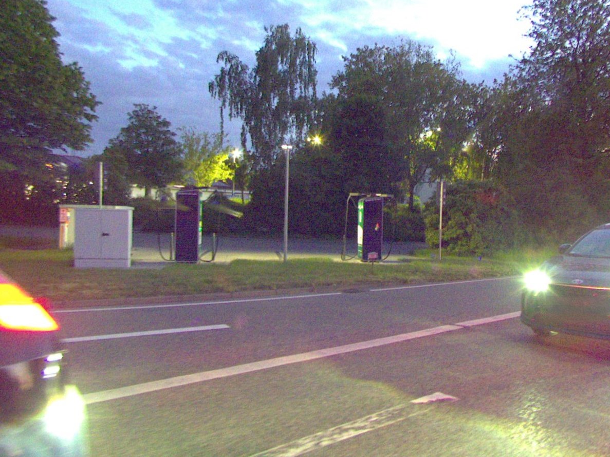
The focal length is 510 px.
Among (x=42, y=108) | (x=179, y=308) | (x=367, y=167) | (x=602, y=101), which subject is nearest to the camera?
(x=179, y=308)

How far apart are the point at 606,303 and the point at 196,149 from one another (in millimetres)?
67441

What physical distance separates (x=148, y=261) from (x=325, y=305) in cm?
888

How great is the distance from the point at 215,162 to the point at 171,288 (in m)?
63.1

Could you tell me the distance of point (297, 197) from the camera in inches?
1368

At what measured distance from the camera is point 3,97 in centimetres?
2268

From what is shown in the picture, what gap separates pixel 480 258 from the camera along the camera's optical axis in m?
20.8

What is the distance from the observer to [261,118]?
33.8 meters

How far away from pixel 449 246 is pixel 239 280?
44.0 ft

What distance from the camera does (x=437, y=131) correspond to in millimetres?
43415

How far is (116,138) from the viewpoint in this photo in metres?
46.1

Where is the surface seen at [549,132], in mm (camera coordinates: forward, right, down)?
(31164, 15180, -5715)

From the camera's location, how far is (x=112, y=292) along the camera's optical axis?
998 centimetres

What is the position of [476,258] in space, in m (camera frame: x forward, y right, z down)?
(20.73, 7.07, 1.18)

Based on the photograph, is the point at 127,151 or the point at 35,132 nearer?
the point at 35,132

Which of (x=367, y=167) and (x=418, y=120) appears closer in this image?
(x=367, y=167)

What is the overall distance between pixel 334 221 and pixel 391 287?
76.2 feet

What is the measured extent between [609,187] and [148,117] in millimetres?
37398

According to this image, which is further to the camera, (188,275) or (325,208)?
(325,208)

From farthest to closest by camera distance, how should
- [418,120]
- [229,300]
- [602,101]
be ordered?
[418,120] > [602,101] > [229,300]

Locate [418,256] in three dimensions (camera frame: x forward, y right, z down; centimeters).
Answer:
(2155, 484, 116)

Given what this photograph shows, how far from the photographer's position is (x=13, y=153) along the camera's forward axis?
2212 centimetres

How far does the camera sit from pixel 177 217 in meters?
15.7
